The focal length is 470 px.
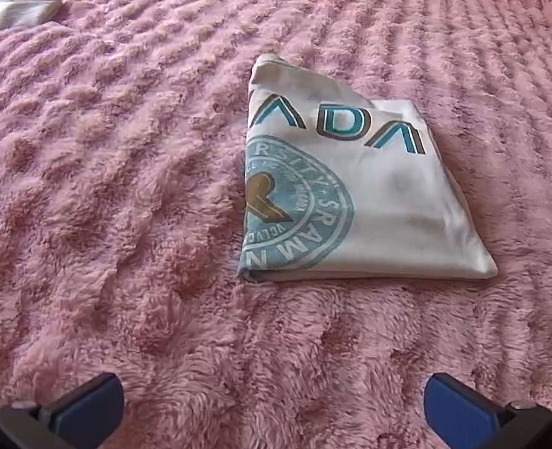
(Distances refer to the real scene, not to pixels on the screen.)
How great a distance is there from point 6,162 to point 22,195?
7.3cm

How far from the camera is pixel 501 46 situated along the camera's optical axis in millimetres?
1034

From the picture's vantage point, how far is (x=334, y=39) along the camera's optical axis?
840 mm

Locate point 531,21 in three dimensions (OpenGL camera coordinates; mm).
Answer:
(876, 723, -1331)

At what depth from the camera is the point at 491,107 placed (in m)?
0.745

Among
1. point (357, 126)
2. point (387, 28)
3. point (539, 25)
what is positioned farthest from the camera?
point (539, 25)

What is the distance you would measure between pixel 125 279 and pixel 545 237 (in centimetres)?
49.4

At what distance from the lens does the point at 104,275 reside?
0.394 m

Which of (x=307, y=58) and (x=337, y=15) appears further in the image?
(x=337, y=15)

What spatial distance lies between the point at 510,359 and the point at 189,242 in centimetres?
33.0

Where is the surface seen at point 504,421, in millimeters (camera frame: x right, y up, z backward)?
(51, -42, -87)

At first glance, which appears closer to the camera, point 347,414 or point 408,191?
point 347,414

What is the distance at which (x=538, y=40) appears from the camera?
1.167 metres

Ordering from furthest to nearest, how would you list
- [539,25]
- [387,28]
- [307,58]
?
[539,25] > [387,28] > [307,58]

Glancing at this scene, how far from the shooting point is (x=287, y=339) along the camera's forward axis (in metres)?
0.386

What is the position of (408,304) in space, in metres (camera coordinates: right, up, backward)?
(0.125, -0.074, -0.421)

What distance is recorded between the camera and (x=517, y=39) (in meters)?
1.123

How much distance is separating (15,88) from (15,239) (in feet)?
1.037

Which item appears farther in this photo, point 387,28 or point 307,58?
point 387,28

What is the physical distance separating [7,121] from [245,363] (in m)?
0.455

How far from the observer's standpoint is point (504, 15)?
1.292 meters

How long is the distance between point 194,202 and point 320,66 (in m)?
0.382

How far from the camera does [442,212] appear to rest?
487 mm
